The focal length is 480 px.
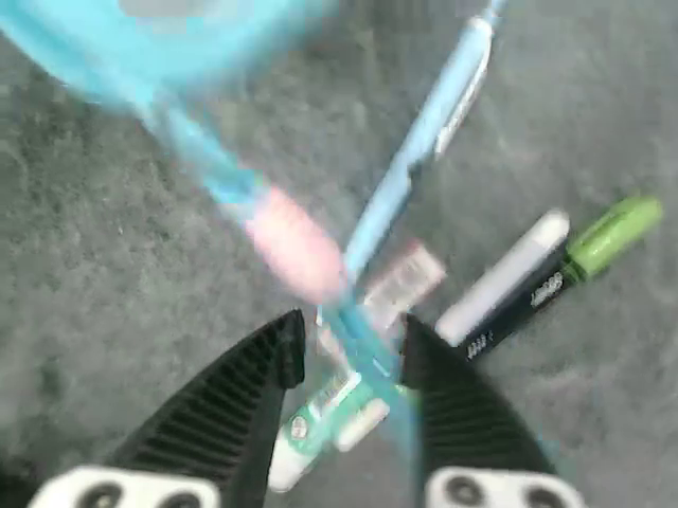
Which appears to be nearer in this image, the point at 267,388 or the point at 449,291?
the point at 267,388

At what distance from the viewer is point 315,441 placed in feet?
0.676

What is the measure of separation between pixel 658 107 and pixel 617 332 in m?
0.098

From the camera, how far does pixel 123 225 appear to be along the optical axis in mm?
192

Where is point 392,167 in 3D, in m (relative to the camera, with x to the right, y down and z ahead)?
(0.017, -0.035, 0.192)

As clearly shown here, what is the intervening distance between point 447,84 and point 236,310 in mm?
126

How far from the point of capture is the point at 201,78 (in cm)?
17.9

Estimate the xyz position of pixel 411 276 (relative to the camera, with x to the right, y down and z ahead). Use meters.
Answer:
(0.025, 0.009, 0.191)

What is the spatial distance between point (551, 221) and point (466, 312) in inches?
2.05

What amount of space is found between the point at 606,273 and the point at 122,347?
0.698 feet

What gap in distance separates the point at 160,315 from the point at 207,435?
0.420 feet

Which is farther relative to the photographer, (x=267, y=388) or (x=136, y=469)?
(x=267, y=388)

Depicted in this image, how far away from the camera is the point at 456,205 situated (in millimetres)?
198

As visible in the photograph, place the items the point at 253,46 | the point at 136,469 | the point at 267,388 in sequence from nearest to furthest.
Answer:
the point at 136,469 → the point at 267,388 → the point at 253,46

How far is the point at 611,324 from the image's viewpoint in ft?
0.712

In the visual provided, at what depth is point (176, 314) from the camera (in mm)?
204

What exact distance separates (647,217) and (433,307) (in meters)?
0.095

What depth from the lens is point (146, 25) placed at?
17.2cm

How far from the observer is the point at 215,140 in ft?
0.606

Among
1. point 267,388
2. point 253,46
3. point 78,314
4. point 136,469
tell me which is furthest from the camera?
point 78,314

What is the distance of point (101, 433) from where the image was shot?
0.217 m

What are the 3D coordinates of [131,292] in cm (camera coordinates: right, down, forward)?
(-9.1, 1.6, 20.0)

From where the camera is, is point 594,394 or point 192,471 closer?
point 192,471
